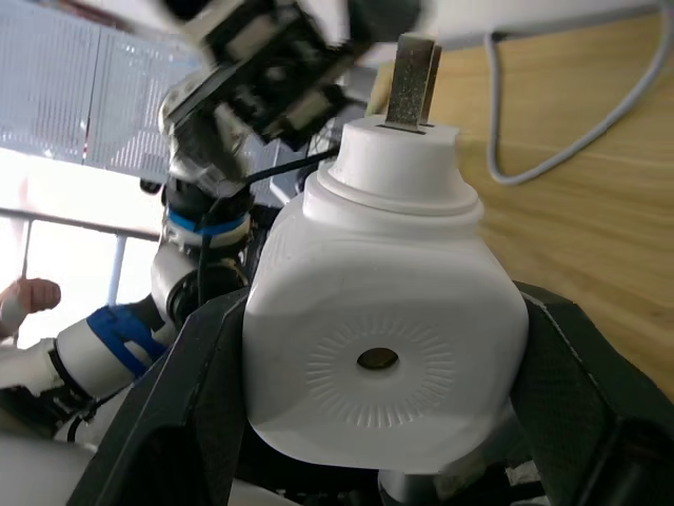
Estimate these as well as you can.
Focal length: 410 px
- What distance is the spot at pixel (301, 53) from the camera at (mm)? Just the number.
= 175
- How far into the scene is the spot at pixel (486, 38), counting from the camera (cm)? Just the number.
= 42.3
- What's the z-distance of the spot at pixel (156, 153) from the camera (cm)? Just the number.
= 120.0
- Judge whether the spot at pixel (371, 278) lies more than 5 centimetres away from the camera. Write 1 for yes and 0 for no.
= 1
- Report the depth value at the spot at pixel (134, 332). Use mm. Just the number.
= 316
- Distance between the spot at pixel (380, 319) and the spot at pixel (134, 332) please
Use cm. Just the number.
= 29.5
